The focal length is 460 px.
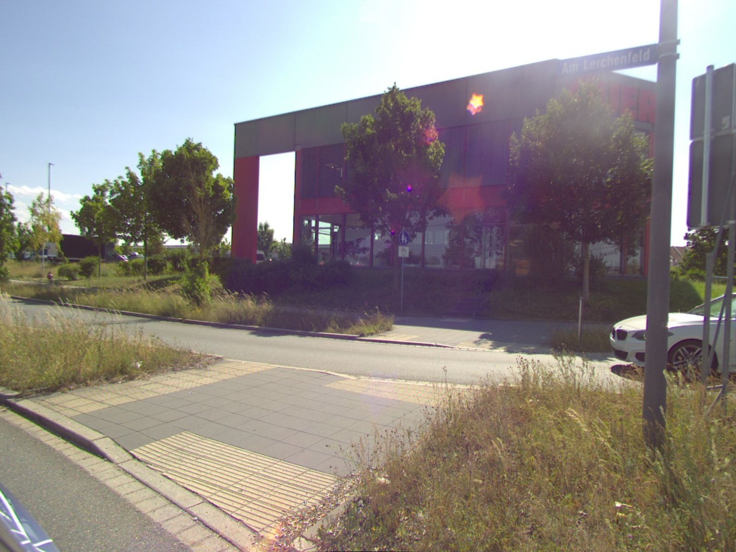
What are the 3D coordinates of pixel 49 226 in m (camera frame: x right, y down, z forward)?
(-25.93, -3.92, 37.52)

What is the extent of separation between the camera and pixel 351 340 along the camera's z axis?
1155 centimetres

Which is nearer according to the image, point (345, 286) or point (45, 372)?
point (45, 372)

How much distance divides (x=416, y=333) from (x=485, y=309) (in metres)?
5.50

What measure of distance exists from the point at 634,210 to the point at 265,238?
4636cm

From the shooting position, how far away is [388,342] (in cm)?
1109

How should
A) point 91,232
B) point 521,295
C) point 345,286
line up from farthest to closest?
point 91,232 > point 345,286 > point 521,295

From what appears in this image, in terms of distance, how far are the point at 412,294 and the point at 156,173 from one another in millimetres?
16207

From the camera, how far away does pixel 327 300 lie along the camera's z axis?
20903 millimetres

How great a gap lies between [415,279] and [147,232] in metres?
17.0

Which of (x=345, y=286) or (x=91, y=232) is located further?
(x=91, y=232)

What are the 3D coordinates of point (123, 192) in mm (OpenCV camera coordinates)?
(-15246, -5038, 28693)

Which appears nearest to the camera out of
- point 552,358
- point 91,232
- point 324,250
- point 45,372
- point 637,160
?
point 45,372

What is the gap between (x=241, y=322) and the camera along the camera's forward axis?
13816mm

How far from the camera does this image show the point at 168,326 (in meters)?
13.7

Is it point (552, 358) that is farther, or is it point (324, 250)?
point (324, 250)

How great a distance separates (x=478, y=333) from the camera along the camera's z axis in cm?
1293

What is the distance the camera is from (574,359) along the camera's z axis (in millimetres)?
8723

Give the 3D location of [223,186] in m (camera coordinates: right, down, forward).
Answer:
(-8.30, -5.02, 26.40)

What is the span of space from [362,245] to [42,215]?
87.8ft

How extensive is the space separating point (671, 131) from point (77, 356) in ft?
25.5

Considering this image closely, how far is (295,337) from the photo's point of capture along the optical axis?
11.9m

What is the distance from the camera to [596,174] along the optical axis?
50.7 ft
